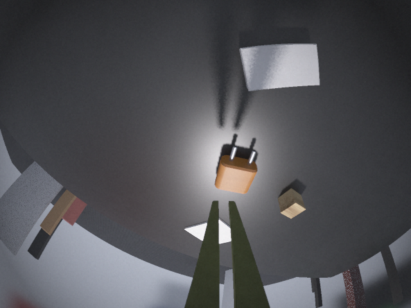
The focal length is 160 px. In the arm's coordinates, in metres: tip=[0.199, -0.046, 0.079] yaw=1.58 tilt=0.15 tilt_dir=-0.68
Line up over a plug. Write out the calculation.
Plug: at (235, 172)
Spot straight below the gripper: (225, 174)
Gap right in the image ~ 0.010 m
Gap up in the image ~ 0.003 m
Image right, in the arm's axes = (cos(yaw), sin(yaw)) = (cos(1.58), sin(1.58)) = (-0.009, 1.000)
Image up, in the arm's axes = (-sin(yaw), cos(yaw)) = (-1.000, -0.009)
Move = gap right * image right + gap up * image up = 0.010 * (-0.009, 1.000) + 0.003 * (-1.000, -0.009) = (-0.003, 0.010) m
New position = tip + move = (0.199, -0.046) + (-0.003, 0.010) = (0.196, -0.036) m
Distance to move = sqrt((-0.003)**2 + 0.010**2) = 0.010 m
Lined up before the move (within 0.02 m)? 0.010 < 0.02, so yes
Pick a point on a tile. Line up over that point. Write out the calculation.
Tile: at (200, 229)
Spot straight below the gripper: (225, 174)
Gap right in the image ~ -0.030 m
Gap up in the image ~ -0.148 m
Image right, in the arm's axes = (cos(yaw), sin(yaw)) = (cos(1.58), sin(1.58)) = (-0.009, 1.000)
Image up, in the arm's axes = (-sin(yaw), cos(yaw)) = (-1.000, -0.009)
Move = gap right * image right + gap up * image up = -0.030 * (-0.009, 1.000) + (-0.148) * (-1.000, -0.009) = (0.148, -0.029) m
New position = tip + move = (0.199, -0.046) + (0.148, -0.029) = (0.347, -0.075) m
Distance to move = sqrt(0.148**2 + (-0.029)**2) = 0.151 m
Lined up before the move (within 0.02 m)? 0.151 >= 0.02, so no
